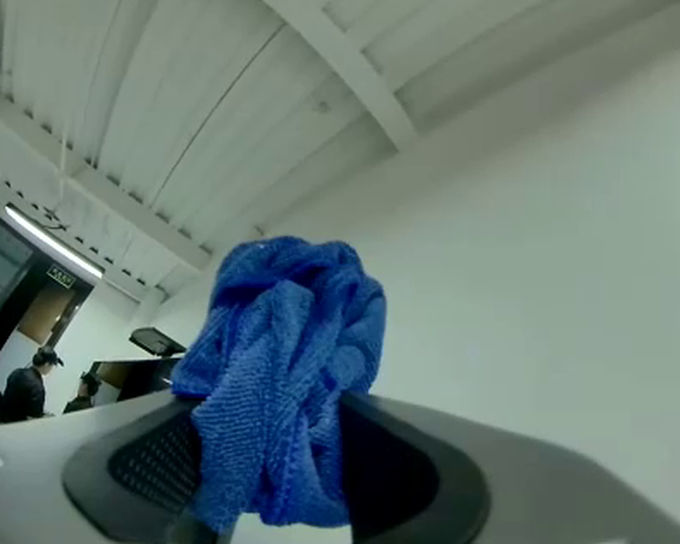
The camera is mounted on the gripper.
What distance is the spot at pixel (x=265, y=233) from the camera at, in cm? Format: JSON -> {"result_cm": 168.7}
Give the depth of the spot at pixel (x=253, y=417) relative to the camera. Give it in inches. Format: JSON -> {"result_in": 2.9}
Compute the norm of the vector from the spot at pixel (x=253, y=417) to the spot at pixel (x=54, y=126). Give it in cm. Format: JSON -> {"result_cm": 252.2}
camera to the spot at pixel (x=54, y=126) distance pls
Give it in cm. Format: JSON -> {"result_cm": 104.1}
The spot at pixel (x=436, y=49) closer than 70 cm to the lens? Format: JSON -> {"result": false}
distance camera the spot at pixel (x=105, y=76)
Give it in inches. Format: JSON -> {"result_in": 34.4}
